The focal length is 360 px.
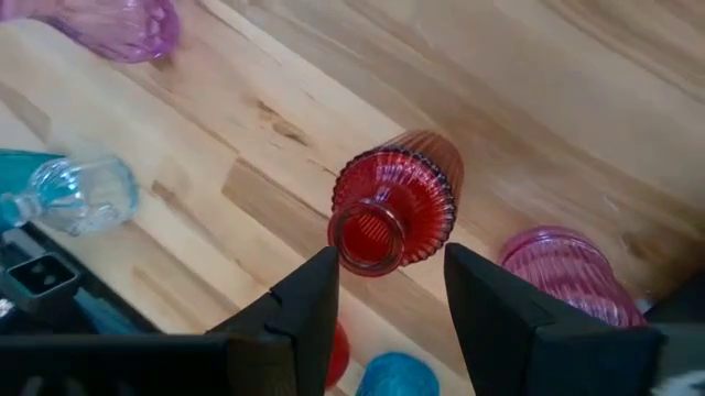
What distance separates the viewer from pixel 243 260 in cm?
31.6

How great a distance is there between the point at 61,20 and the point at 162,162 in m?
0.13

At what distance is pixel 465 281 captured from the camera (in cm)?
8.6

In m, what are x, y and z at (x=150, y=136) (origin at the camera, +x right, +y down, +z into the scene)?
(-0.184, -0.054, 0.311)

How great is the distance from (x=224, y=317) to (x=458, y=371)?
0.22 m

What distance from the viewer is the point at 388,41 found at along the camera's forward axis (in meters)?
0.23

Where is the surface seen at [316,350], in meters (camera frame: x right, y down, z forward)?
(-0.009, 0.031, 0.073)

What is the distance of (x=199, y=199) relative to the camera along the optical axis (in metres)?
0.31

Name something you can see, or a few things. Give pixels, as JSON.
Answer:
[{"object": "red ribbed vase", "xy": [393, 216]}]

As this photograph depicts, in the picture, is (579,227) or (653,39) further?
(579,227)

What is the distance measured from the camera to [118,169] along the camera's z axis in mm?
322

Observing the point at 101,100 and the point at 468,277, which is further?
the point at 101,100

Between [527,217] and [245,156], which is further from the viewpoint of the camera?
[245,156]

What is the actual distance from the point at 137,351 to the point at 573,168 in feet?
0.79

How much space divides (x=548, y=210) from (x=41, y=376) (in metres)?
0.25

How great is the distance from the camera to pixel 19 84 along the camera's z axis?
344mm

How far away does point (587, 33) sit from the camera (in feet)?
0.65

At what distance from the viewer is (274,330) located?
5.9cm
